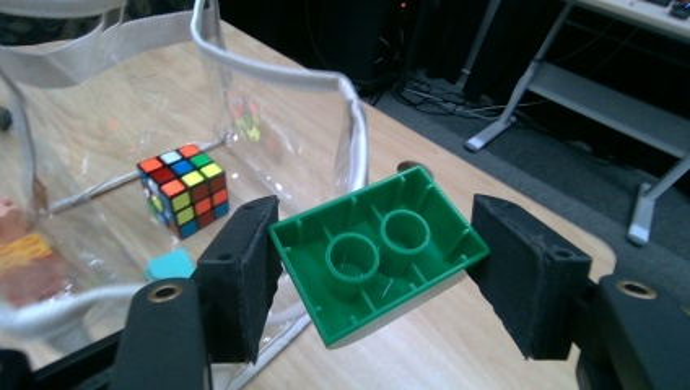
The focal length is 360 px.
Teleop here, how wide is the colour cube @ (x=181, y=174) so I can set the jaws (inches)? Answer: 3.1 inches
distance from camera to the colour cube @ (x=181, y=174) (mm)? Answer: 312 millimeters
